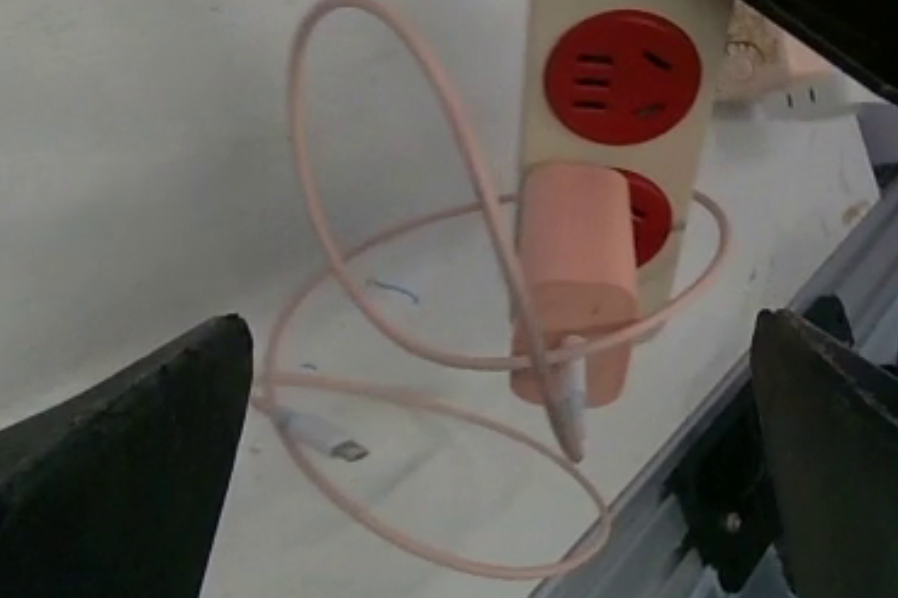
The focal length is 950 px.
Q1. Point to a plug, then give the depth in meters.
A1. column 582, row 273, 0.20 meters

